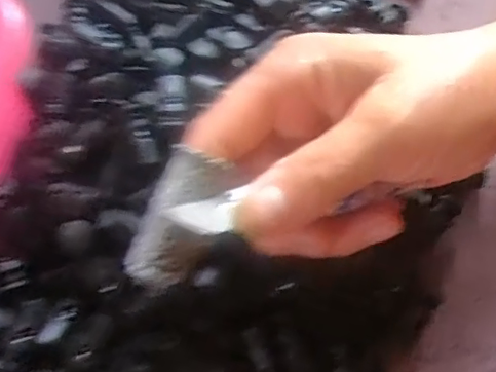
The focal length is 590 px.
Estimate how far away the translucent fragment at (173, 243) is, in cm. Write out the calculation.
Opposite edges: (208, 157), (151, 287)
True span ≈ 4.6 cm
Span in pixels = √((208 - 151)² + (287 - 157)²) = 142 px
Depth = focal length × true span / span in pixels = 590 × 4.6 / 142 = 19.1 cm
